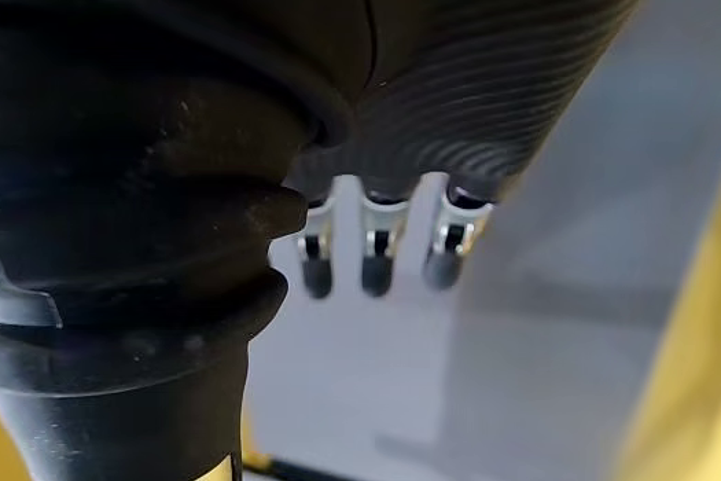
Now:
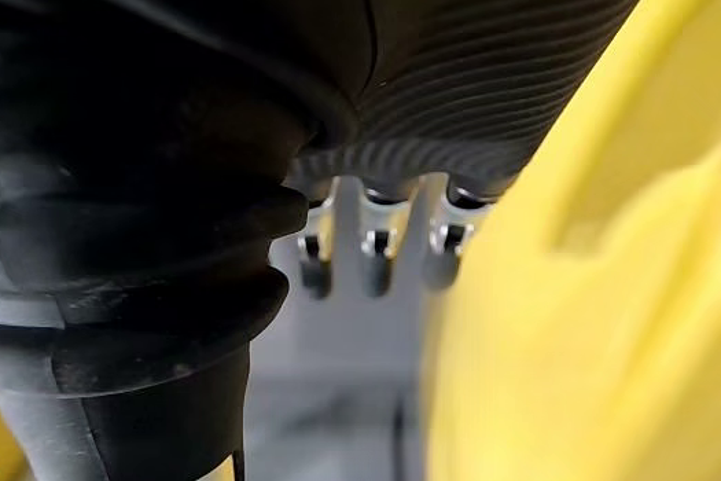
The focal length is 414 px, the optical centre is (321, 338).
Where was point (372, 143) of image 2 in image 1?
on the gripper
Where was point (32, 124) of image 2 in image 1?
on the gripper
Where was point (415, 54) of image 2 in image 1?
on the gripper
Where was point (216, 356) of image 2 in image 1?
on the gripper
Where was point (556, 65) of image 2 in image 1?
on the gripper
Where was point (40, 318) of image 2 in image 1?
on the gripper
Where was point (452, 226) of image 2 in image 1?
on the gripper
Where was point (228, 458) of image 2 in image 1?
on the gripper
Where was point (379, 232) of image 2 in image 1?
on the gripper
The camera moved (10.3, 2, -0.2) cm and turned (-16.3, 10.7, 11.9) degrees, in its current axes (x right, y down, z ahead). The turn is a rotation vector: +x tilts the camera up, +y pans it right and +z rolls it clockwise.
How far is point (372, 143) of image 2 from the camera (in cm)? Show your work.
Same point in image 1: it moves with the camera, so can't triangulate
Depth by eye ≈ 7.6 cm
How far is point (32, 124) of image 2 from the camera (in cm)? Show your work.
Same point in image 1: it moves with the camera, so can't triangulate
Depth by eye ≈ 3.7 cm
